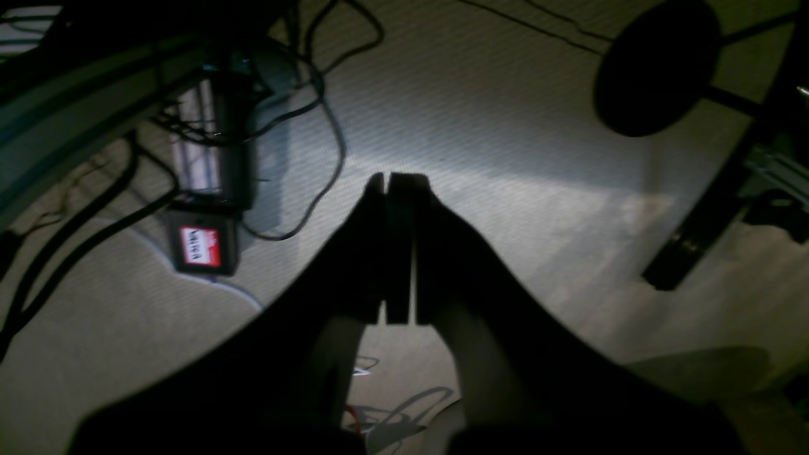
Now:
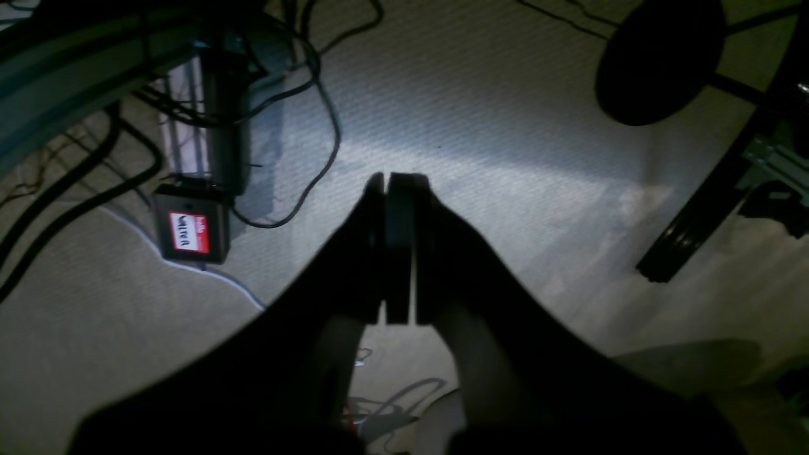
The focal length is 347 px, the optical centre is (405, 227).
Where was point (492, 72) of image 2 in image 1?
[492, 87]
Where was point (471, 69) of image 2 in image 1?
[471, 85]
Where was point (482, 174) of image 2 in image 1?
[484, 186]
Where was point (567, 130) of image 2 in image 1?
[568, 141]
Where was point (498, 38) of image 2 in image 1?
[498, 54]
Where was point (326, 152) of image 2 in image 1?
[332, 167]
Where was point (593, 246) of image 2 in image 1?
[596, 255]
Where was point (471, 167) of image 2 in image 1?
[473, 179]
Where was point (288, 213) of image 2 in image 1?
[295, 226]
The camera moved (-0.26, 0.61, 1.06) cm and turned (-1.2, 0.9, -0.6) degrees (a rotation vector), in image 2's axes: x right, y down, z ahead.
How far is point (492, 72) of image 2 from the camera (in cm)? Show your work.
Same point in image 1: (492, 87)
Lens distortion: small
Corrected for the turn = (492, 87) rotated by (1.2, -0.9, 0.6) degrees = (488, 80)
Disparity in y = 80 - 72 = 8 px, too small to triangulate
Depth by eye ~ 47.9 cm
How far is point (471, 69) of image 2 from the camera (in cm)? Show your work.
Same point in image 1: (471, 85)
Lens distortion: small
Corrected for the turn = (471, 85) rotated by (1.2, -0.9, 0.6) degrees = (467, 78)
Disparity in y = 78 - 69 = 9 px, too small to triangulate
Depth by eye ~ 47.4 cm
